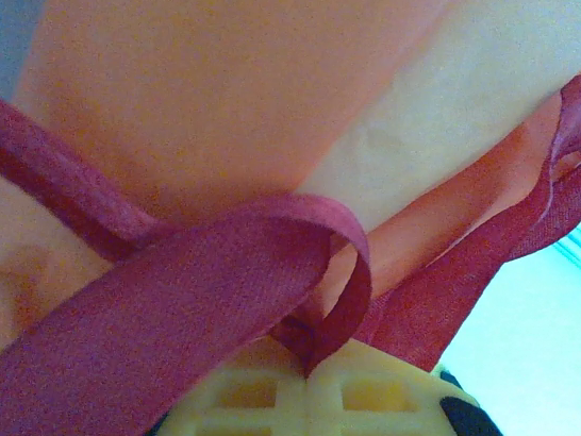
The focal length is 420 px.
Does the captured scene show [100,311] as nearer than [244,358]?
Yes

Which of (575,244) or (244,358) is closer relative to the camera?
(244,358)

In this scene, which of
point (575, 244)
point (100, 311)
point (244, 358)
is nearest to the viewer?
point (100, 311)

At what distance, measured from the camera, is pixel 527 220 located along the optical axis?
0.303 feet

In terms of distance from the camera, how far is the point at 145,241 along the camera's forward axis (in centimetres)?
6.1

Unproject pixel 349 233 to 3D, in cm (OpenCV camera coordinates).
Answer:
(0.9, 0.2, 6.2)

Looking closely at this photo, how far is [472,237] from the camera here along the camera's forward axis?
0.096 metres

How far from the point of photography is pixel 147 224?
0.197 feet

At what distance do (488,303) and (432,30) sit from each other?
0.669m

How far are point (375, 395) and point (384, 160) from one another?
0.133ft

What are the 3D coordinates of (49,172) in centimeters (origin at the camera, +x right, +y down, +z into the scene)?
(-3.2, -0.6, 5.7)

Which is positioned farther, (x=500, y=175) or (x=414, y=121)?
(x=500, y=175)

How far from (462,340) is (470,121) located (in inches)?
25.16

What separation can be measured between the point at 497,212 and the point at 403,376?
5.0 cm

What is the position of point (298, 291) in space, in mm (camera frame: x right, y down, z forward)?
(1, 11, 62)

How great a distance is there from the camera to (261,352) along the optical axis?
7.7 centimetres

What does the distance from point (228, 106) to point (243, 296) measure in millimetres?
26

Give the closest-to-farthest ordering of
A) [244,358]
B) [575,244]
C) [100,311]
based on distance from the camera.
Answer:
[100,311]
[244,358]
[575,244]

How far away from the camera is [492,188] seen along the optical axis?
0.095m

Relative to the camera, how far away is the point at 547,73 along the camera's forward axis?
71 mm

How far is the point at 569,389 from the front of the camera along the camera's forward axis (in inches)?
23.94

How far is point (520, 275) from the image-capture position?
644 mm

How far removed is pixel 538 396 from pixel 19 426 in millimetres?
732
